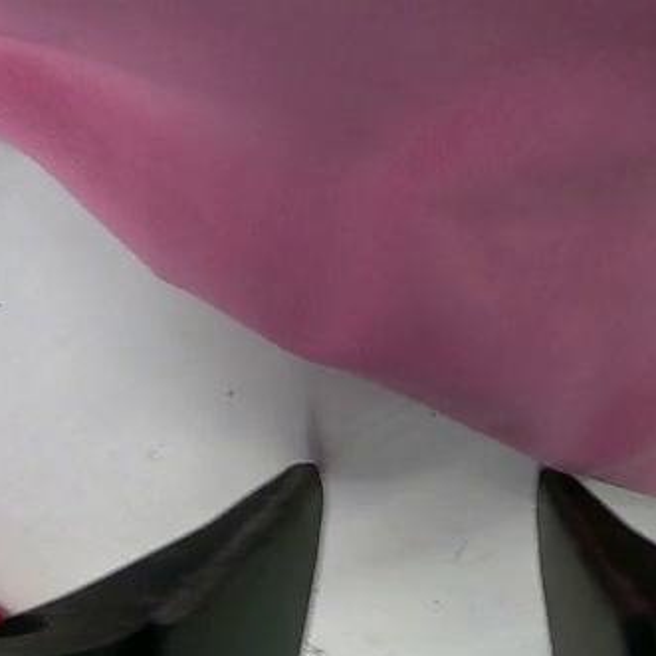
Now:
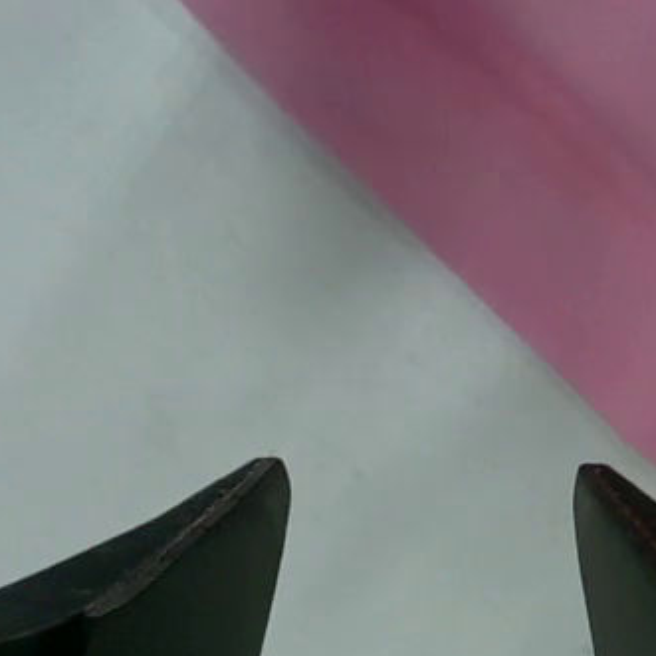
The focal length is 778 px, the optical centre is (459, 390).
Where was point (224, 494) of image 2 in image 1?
on the gripper
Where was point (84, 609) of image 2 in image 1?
on the gripper
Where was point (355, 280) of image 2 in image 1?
out of view
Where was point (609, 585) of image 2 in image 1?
on the gripper
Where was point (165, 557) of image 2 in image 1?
on the gripper
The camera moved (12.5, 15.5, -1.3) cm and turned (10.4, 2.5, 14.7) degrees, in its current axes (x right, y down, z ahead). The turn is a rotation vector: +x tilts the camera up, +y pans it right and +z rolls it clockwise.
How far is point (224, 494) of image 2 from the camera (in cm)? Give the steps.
In image 1: it moves with the camera, so can't triangulate
Depth by eye ≈ 12.2 cm
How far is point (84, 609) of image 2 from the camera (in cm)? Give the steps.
In image 1: it moves with the camera, so can't triangulate
Depth by eye ≈ 7.8 cm
